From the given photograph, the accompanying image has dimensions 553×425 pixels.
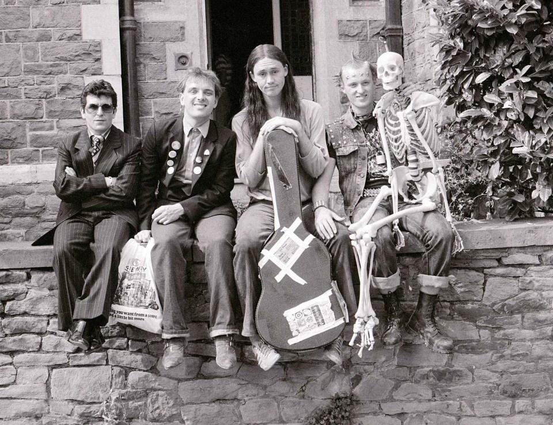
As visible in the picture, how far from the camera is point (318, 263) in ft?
10.7

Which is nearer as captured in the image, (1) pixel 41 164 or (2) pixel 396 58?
(2) pixel 396 58

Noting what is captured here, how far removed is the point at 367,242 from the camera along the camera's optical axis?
3.29m

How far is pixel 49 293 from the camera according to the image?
3652 mm

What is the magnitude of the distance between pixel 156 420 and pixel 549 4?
336cm

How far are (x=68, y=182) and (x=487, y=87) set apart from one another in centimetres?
262

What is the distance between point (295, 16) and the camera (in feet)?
20.5

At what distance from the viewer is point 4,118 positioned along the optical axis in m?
5.55

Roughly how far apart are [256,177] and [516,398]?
1.99 m

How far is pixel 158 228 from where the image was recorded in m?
3.47

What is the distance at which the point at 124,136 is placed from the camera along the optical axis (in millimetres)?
3682

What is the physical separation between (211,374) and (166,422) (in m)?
0.37

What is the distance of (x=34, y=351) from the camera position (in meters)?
3.65

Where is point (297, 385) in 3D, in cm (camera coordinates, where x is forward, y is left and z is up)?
(364, -12, -98)

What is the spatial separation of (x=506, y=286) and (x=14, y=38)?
4438 millimetres

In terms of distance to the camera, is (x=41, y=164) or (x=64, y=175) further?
(x=41, y=164)

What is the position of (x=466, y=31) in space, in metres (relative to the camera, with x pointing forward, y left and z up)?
(3.99, -1.18, 1.13)

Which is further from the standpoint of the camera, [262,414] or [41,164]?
[41,164]

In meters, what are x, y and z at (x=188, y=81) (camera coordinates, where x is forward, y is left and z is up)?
(3.60, 0.50, 0.73)

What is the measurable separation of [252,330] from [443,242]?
43.9 inches

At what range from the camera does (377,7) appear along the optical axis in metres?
5.95
